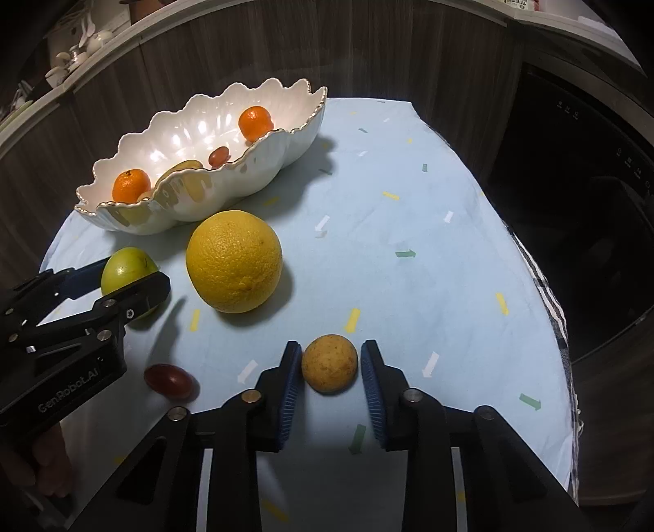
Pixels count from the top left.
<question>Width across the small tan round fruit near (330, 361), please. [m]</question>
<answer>Roughly 0.025 meters</answer>
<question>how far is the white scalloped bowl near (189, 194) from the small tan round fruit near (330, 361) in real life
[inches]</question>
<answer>Roughly 5.1 inches</answer>
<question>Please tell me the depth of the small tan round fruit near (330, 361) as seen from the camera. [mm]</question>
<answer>Roughly 105 millimeters</answer>
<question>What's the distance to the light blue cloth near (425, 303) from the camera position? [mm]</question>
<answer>Roughly 139 millimeters</answer>
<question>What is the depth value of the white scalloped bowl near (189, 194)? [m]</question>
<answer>Roughly 0.135 meters</answer>
